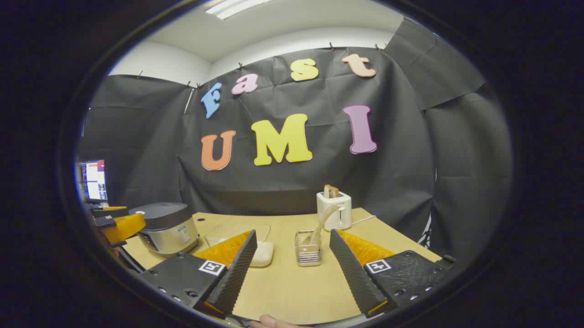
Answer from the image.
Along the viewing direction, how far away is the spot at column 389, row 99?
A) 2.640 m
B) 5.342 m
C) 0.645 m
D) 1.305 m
C
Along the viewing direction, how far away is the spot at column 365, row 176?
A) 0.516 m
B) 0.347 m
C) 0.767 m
C
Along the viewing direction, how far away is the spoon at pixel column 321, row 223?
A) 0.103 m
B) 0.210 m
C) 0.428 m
C
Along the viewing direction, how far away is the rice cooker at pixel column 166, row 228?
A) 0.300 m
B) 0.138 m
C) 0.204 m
A
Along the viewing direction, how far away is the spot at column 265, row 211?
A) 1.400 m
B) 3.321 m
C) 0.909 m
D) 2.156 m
C
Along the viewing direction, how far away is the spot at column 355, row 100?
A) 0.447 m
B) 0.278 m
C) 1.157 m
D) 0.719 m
D
